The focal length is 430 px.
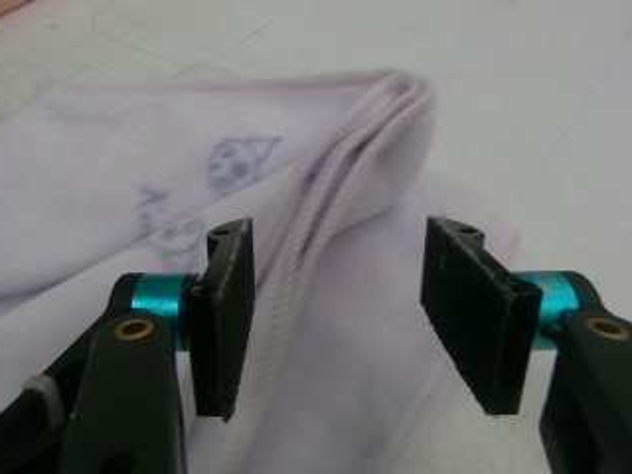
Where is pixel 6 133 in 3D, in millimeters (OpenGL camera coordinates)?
(-186, 62, -247)

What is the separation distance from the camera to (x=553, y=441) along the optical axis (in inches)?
2.76

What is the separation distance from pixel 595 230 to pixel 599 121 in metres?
0.07

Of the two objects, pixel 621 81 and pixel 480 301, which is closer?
pixel 480 301

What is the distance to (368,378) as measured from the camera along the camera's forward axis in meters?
0.16

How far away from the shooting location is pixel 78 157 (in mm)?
234

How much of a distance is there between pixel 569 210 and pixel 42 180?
26.2cm

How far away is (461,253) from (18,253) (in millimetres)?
204

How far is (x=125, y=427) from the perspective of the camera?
4.8 cm

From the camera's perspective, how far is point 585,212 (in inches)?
7.47

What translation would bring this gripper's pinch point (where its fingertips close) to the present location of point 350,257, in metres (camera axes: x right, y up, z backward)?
(0.011, -0.003, -0.073)

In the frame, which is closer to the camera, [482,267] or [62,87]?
[482,267]

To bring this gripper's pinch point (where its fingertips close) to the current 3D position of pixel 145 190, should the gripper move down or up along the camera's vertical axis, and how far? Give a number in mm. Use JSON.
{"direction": "up", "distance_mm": 30}

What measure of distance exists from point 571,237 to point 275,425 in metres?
0.14

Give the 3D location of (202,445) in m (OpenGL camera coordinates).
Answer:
(-0.036, -0.067, -0.135)

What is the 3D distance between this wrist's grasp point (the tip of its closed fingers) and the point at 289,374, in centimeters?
6.6

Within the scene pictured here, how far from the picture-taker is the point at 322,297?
0.578 feet

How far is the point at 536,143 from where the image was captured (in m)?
0.21

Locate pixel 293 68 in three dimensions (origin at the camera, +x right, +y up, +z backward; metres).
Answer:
(-0.015, 0.106, -0.269)

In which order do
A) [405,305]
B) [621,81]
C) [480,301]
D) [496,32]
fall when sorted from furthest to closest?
[496,32], [621,81], [405,305], [480,301]

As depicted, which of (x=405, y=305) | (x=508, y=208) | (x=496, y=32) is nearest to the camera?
(x=405, y=305)

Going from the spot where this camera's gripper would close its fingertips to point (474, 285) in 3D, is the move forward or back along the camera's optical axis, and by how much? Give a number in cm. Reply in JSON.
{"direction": "back", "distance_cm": 3.0}

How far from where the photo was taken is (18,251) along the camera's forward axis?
19.9 centimetres

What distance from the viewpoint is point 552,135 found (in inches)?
8.54

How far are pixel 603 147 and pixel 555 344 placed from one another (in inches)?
6.87

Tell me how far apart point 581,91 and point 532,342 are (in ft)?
0.70

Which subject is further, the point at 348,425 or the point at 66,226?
the point at 66,226
